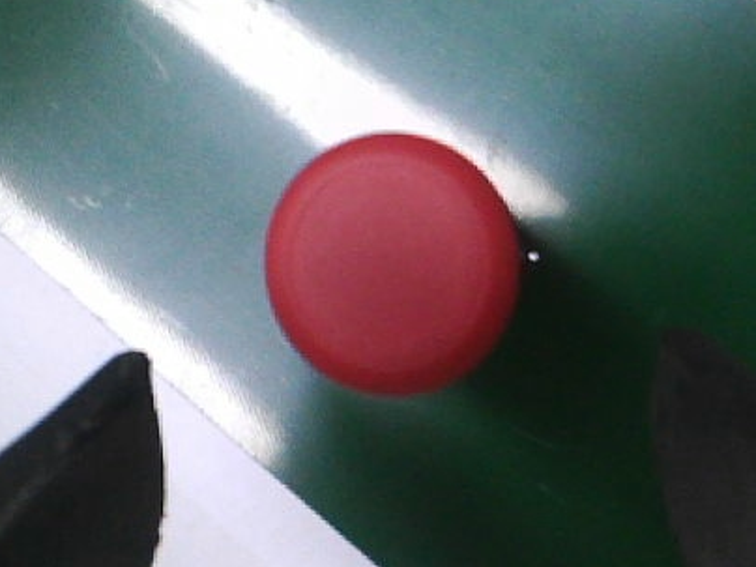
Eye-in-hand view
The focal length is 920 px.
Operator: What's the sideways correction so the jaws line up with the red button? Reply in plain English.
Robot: I'd say 4 mm to the left.
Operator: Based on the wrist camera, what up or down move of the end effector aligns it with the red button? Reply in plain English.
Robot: 13 mm up in the tool frame.
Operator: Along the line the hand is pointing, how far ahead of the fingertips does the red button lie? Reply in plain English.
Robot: About 23 mm along the axis.
